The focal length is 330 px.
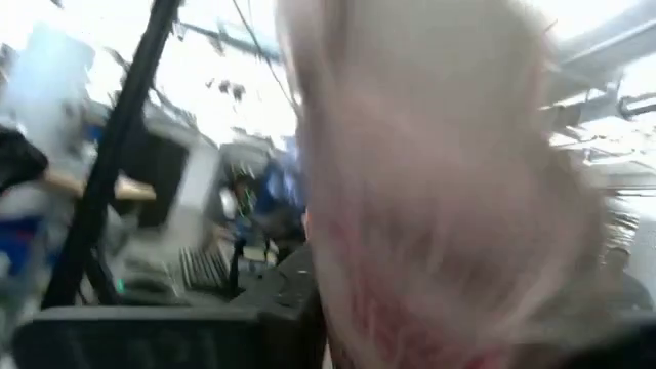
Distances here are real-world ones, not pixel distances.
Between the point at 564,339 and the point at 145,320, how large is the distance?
49 millimetres

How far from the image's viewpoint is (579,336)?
38 millimetres

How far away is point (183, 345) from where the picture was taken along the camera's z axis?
0.034 metres

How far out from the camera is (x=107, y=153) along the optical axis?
54.7 cm

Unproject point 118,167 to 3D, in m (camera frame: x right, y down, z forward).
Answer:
(-0.368, -0.030, 0.562)

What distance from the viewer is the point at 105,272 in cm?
60.4

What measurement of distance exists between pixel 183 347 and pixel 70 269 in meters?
0.691

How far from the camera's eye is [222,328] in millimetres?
34

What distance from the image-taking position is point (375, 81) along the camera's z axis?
0.069 m

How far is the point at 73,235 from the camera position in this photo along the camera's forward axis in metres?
0.553

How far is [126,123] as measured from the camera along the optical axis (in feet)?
1.812

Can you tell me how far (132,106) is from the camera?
553 mm

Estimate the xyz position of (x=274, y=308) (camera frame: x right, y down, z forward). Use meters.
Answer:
(-0.010, 0.022, 0.058)

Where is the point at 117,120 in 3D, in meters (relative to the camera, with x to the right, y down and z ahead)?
(-0.361, -0.108, 0.549)

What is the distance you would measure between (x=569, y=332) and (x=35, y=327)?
0.060 metres
